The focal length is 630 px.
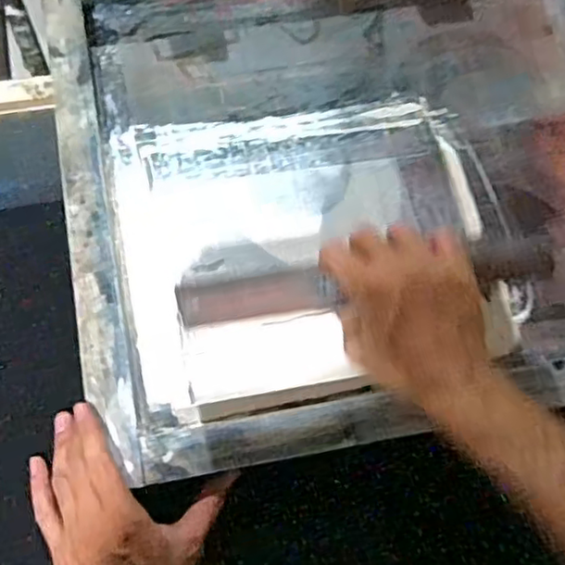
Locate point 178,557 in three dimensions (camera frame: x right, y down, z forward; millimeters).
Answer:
(-78, 198, 469)

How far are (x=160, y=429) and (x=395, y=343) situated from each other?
20.9 centimetres

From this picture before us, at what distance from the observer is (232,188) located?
0.56 meters

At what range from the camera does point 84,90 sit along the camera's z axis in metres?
0.53

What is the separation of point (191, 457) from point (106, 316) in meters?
0.13

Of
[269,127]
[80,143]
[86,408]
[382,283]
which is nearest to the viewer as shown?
[382,283]

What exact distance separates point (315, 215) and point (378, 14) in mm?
220

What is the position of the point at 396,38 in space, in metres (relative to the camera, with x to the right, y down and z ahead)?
(0.109, -0.240, 0.617)

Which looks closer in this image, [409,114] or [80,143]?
[80,143]

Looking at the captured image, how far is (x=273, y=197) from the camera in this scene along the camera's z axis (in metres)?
0.57

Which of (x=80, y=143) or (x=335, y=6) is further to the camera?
(x=335, y=6)

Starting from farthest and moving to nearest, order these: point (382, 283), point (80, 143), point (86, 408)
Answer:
point (80, 143) → point (86, 408) → point (382, 283)

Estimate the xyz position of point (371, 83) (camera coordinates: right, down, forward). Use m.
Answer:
(0.084, -0.194, 0.610)

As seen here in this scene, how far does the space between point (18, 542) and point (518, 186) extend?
0.53 metres

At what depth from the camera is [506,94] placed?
62.3 cm

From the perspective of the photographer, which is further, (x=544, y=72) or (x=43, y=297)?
(x=544, y=72)

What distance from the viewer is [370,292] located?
1.399 ft

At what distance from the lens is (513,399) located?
39.9 centimetres

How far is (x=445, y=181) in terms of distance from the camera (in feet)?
1.95

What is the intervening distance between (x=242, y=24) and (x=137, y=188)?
0.20 meters

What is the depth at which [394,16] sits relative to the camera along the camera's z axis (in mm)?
620

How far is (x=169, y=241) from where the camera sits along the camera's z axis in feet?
1.79

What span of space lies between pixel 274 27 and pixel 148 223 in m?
0.24
